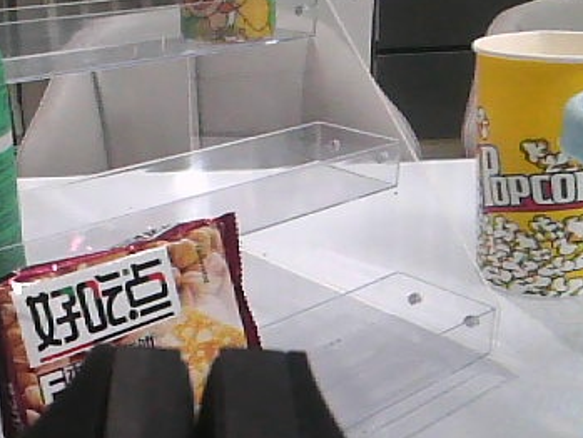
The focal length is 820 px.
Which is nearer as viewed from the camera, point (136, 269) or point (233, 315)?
point (136, 269)

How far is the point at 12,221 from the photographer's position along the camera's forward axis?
37.4 cm

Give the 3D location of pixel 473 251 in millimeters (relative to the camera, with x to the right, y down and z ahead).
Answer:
(148, 27, 697)

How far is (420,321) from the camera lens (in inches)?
22.83

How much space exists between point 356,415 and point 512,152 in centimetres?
22.6

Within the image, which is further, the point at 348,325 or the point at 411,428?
the point at 348,325

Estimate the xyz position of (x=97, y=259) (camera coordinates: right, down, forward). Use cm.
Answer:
(-8.7, 1.9, 36.2)

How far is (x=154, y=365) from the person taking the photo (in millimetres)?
108

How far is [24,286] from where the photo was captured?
13.27 inches

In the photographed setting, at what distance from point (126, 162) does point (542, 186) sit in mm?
602

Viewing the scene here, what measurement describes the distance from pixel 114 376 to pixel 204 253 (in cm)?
29.7

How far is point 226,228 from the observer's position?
16.26 inches

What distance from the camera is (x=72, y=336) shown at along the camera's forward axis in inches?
13.70

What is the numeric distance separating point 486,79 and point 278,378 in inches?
20.35

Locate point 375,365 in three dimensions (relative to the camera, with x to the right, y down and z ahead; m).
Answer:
(0.052, 0.092, 0.523)

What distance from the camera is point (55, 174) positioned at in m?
0.991

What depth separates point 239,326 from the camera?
1.345ft

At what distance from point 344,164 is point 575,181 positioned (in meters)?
0.166

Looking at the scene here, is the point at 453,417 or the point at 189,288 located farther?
the point at 453,417

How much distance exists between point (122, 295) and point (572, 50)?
15.61 inches

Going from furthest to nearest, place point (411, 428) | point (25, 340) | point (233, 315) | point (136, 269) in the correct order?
point (411, 428) > point (233, 315) > point (136, 269) > point (25, 340)

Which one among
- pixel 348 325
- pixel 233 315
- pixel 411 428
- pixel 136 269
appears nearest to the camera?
pixel 136 269

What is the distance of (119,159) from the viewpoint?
41.12 inches
